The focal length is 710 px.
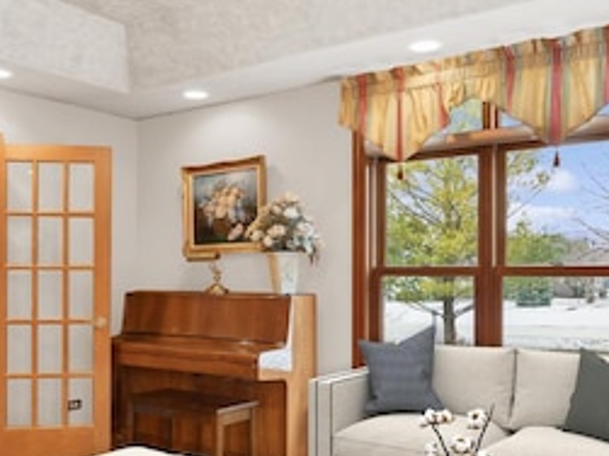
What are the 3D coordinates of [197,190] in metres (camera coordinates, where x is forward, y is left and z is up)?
(5.17, 0.78, 0.26)

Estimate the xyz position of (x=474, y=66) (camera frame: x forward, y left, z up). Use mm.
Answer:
(4032, -937, 883)

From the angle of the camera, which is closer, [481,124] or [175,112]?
[481,124]

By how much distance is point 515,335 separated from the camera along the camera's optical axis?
4045mm

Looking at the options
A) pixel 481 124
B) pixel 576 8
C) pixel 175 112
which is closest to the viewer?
pixel 576 8

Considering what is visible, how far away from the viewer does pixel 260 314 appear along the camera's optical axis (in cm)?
448

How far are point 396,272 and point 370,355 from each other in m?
0.70

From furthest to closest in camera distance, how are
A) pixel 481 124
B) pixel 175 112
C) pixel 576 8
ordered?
1. pixel 175 112
2. pixel 481 124
3. pixel 576 8

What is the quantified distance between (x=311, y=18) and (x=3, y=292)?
2655 millimetres

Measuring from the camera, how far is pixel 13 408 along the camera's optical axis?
15.1 feet

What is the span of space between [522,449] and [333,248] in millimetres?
1862

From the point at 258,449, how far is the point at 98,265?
5.43 ft

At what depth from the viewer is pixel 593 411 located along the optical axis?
3231 millimetres

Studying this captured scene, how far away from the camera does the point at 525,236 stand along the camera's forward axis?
404cm

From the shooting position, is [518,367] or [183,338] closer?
[518,367]

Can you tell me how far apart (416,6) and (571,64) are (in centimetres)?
88

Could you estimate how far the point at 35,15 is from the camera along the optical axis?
13.8 ft

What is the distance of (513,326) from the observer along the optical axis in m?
4.05

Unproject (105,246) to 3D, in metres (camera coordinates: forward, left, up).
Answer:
(4.83, 1.36, -0.13)

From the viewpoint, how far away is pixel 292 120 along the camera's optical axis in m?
4.78

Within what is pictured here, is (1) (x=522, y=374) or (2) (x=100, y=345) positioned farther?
(2) (x=100, y=345)

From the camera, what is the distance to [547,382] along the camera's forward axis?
357cm

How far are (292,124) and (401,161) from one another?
2.72ft
